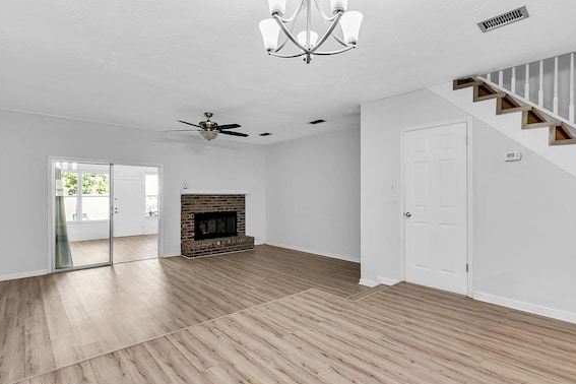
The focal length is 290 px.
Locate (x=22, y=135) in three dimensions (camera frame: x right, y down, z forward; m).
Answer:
(-4.42, -0.94, 5.01)

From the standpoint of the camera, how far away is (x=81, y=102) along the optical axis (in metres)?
4.46

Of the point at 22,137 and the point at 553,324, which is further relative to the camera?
the point at 22,137

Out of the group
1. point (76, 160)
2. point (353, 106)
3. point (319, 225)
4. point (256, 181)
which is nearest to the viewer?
point (353, 106)

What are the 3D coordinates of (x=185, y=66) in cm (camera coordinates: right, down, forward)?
(-111, -136, 321)

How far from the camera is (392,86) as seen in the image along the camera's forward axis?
3776mm

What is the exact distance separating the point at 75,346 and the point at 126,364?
821 millimetres

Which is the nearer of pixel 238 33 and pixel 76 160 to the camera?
pixel 238 33

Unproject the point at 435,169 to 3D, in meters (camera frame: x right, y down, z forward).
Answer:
(1.90, -0.29, 3.76)

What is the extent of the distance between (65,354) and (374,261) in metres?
3.69

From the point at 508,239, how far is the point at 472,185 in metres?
0.69

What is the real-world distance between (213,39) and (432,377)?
10.4 feet

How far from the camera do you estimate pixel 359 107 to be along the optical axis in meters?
4.70

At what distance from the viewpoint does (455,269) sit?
3.57 metres

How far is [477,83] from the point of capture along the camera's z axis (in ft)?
11.1

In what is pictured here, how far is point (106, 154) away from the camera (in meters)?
5.77

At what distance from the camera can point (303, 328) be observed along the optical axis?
2782mm

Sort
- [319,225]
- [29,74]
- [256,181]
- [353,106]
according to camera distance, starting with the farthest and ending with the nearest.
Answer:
[256,181] → [319,225] → [353,106] → [29,74]

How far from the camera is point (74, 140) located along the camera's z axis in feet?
17.9

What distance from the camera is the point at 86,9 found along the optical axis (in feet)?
7.21

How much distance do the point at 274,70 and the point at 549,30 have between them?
2.51 meters

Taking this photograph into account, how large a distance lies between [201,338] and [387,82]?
3.48 m
